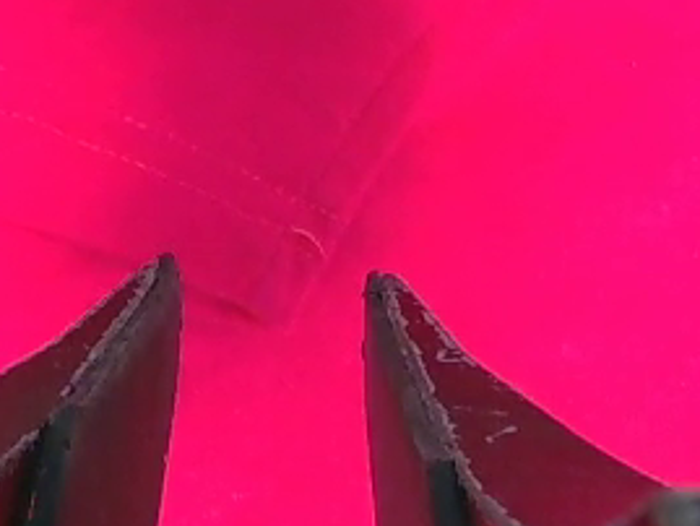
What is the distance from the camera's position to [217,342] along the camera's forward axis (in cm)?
18.4

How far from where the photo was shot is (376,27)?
167 mm

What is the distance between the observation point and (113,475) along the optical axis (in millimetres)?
103

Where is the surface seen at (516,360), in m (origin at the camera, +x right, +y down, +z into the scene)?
(0.032, 0.019, 0.202)

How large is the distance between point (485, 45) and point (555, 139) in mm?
24

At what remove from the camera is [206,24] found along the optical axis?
0.527ft

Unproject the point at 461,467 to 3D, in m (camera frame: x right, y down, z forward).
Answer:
(0.009, 0.016, 0.080)

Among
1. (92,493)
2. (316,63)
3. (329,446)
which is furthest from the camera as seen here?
(329,446)

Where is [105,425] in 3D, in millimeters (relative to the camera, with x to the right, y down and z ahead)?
(-23, 15, 98)

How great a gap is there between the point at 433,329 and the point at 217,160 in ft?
0.209

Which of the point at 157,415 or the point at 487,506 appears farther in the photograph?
the point at 157,415

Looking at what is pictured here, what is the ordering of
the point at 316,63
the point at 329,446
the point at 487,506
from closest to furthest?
the point at 487,506, the point at 316,63, the point at 329,446

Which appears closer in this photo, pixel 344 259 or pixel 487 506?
pixel 487 506

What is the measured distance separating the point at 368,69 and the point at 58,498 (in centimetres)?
10.4

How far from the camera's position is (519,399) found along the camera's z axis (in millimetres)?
99

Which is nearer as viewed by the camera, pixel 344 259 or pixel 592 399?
pixel 344 259

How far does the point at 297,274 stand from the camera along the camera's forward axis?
17.9cm

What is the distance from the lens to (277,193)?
0.564 feet

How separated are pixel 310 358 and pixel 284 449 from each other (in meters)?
0.020

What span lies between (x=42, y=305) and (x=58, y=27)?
0.047 metres

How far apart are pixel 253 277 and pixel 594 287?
2.67 inches

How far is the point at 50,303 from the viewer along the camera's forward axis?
0.172 metres

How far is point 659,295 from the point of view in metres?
0.204
